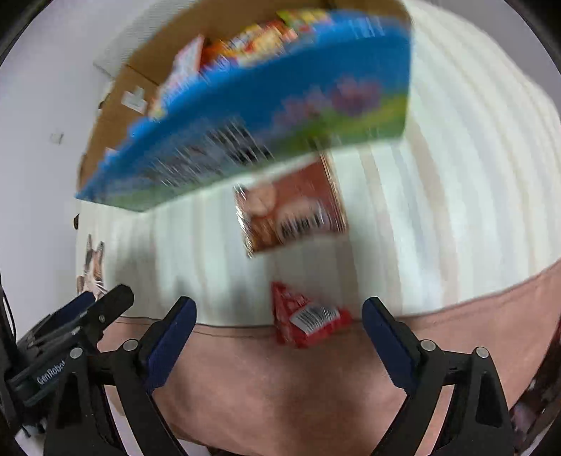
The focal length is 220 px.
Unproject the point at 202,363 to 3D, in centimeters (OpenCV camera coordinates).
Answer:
(-8.6, 14.7, 19.6)

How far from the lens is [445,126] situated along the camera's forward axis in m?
0.133

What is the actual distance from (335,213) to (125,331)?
33.0 centimetres

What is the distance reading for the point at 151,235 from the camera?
0.775 feet

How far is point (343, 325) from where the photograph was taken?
0.151 metres

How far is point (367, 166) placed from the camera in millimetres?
157

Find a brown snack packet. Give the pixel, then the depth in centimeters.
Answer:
(291, 210), 17.6 centimeters

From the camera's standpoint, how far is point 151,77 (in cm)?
26.1

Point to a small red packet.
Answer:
[308,320]

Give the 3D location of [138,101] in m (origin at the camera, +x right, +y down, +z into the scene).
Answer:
(-0.238, -0.217, 0.268)

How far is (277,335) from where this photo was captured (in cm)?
17.1

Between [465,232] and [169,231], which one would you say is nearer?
[465,232]

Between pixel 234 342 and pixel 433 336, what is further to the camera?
pixel 234 342

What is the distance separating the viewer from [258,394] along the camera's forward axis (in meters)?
0.174

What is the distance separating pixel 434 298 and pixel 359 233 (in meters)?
0.077

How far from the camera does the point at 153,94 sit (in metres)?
0.293

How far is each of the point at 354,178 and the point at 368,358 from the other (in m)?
0.143

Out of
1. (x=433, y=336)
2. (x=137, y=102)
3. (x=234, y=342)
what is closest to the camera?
(x=433, y=336)

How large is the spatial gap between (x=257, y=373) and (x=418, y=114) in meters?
0.277
